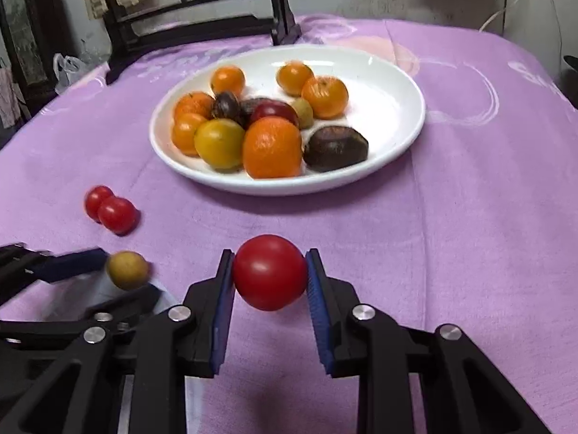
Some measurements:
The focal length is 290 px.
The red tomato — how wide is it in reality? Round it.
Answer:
3 cm
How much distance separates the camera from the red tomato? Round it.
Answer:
10 cm
